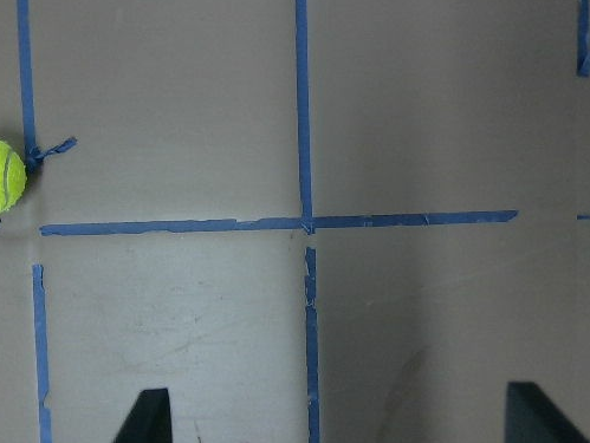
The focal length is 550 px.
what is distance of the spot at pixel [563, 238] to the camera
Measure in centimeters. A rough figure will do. around 49 centimeters
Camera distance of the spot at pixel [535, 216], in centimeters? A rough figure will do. around 48 centimeters
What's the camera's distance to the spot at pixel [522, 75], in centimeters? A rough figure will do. around 47 centimeters
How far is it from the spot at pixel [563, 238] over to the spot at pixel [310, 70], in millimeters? around 268 millimeters
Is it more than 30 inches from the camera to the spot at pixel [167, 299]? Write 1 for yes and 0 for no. 0
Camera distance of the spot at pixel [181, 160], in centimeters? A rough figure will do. around 48 centimeters
